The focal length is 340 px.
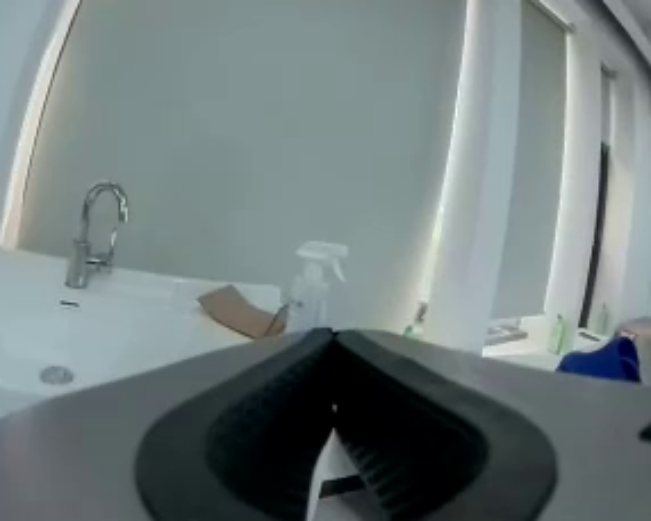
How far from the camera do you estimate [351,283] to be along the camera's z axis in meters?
1.34

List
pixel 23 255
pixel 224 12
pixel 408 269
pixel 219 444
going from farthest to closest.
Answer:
pixel 408 269 > pixel 224 12 > pixel 23 255 > pixel 219 444

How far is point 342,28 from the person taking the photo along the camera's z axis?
1.04 meters

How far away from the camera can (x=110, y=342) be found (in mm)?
570

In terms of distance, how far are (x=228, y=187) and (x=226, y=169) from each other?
0.188 ft

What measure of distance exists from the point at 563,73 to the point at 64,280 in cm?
268.0

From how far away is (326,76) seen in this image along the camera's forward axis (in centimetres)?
107.2

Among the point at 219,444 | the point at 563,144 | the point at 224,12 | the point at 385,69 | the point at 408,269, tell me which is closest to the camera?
the point at 219,444

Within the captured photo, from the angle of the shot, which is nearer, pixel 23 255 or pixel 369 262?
pixel 23 255

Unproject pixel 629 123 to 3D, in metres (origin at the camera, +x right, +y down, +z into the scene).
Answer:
(2.477, -0.954, 2.051)

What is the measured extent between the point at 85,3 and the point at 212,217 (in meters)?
0.76

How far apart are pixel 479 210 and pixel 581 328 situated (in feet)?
6.28

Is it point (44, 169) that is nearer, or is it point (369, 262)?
point (44, 169)

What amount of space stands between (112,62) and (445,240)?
1432 mm

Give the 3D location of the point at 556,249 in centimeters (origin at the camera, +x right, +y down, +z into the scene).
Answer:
(146.7, -0.8, 196.6)

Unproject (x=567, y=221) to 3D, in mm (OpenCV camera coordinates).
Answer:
(1526, -174, 1895)

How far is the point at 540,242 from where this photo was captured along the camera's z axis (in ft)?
6.13

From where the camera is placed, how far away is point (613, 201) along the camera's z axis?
7.339 feet

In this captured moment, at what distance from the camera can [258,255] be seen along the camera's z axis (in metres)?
1.13

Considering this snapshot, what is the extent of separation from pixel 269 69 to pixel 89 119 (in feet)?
1.87

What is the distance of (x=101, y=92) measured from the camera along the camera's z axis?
793 millimetres

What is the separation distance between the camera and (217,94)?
3.067 ft
